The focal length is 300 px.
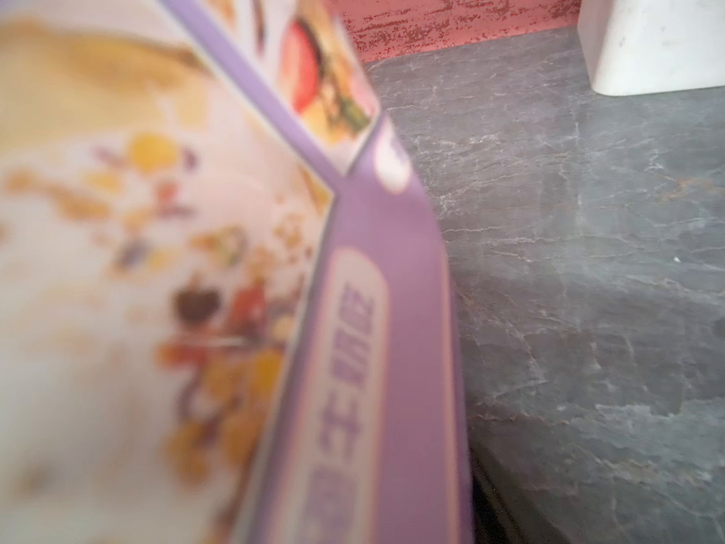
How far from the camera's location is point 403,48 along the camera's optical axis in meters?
0.50

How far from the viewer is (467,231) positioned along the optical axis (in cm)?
22.6

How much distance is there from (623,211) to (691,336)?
0.08m

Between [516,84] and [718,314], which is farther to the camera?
[516,84]

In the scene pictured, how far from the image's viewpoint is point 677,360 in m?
0.14

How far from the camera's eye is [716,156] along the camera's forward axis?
0.677 feet

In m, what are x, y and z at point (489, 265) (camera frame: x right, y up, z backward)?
(0.084, 0.004, -0.203)

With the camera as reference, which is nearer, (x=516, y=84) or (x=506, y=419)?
(x=506, y=419)

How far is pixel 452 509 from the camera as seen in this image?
2.52 inches

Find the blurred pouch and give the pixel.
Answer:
(381,329)

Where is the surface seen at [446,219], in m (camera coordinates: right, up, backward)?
(0.065, 0.039, -0.239)

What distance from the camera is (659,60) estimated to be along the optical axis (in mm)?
245

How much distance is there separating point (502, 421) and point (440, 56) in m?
0.46

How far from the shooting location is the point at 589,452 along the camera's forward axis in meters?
0.13

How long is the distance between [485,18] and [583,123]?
0.28 m

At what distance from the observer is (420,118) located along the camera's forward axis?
1.123 feet

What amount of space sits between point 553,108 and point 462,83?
120mm

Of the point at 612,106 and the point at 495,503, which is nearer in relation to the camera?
the point at 495,503
